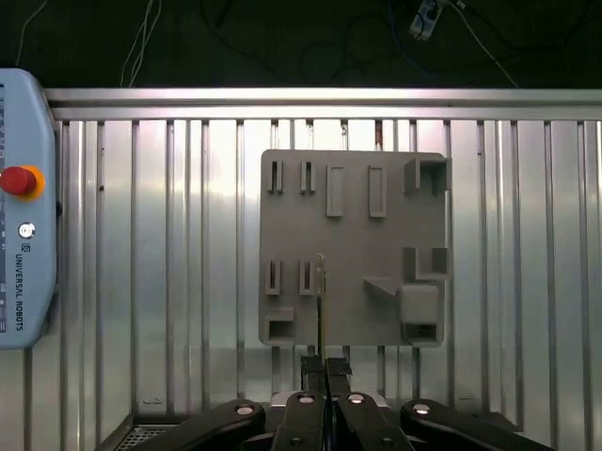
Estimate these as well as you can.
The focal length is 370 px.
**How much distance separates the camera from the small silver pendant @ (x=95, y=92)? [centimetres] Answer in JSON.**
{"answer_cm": null}

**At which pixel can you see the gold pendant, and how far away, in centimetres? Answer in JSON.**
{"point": null, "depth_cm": null}

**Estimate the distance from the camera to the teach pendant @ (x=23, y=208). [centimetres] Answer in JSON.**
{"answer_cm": 38}

